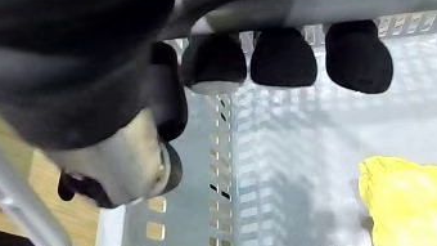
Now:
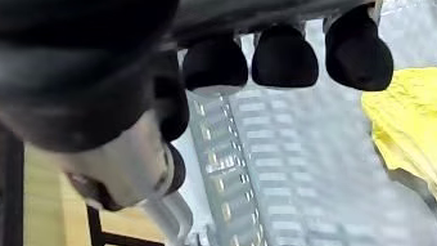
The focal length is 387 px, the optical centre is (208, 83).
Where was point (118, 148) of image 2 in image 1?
on the gripper
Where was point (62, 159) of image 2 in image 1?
on the gripper
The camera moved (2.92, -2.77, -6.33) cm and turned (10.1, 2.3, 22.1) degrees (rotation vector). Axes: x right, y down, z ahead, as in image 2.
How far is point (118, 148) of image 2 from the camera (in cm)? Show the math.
In image 1: it moves with the camera, so can't triangulate
Depth by eye ≈ 7.5 cm
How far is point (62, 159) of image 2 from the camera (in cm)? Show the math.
In image 1: it moves with the camera, so can't triangulate
Depth by eye ≈ 7.5 cm
